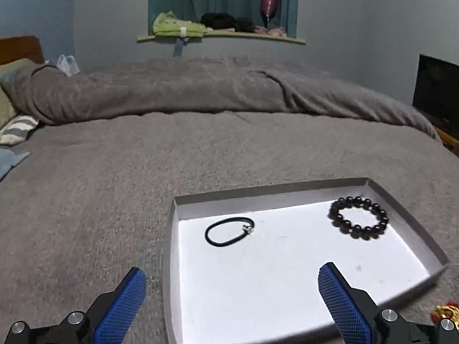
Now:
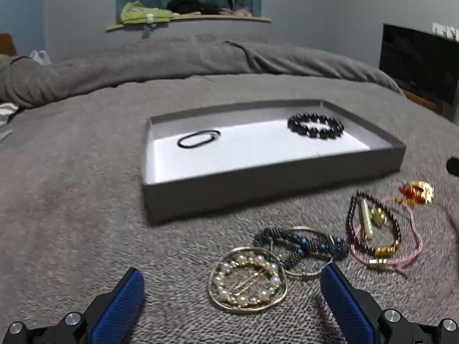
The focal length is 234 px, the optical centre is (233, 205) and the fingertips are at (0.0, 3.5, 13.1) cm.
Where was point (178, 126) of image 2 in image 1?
[206, 207]
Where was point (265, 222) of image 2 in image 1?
out of view
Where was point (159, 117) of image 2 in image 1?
[184, 197]
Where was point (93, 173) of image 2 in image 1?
[110, 264]
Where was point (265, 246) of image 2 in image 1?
out of view
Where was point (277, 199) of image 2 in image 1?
out of view
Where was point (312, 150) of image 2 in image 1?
[353, 259]
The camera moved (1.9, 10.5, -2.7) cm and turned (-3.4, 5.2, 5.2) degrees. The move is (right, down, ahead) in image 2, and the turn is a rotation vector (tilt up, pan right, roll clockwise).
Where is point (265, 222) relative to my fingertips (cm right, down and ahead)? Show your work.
In image 1: out of view, so can't triangulate
Depth ≈ 17.9 cm
Right of the camera = (x - centre x) · depth / focal length = (265 - 233) · 17.9 / 234 = 2.4 cm
Down from the camera = (y - centre y) · depth / focal length = (222 - 205) · 17.9 / 234 = 1.3 cm
From the fingertips = (right, down, depth) - fingertips = (2.4, 1.3, 17.9) - (0.0, 3.5, 13.1) = (2.4, -2.2, 4.8) cm
Would the fingertips close on that exact spot? no
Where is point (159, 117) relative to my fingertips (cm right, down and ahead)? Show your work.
In image 1: (184, 197)
Lens distortion: too large to triangulate
Depth ≈ 30.4 cm
Right of the camera ≈ -10.5 cm
Down from the camera ≈ -12.5 cm
From the fingertips = (right, down, depth) - fingertips = (-10.5, -12.5, 30.4) - (0.0, 3.5, 13.1) = (-10.5, -16.0, 17.3) cm
Would the fingertips close on that exact spot? no
